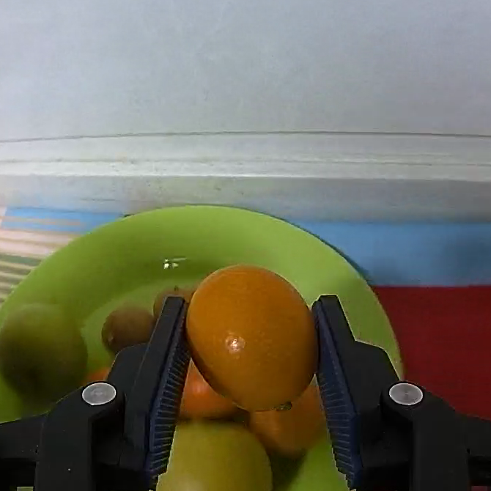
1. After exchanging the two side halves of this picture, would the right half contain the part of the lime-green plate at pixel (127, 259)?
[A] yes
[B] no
A
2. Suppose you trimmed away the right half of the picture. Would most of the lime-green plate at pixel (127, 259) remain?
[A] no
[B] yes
B
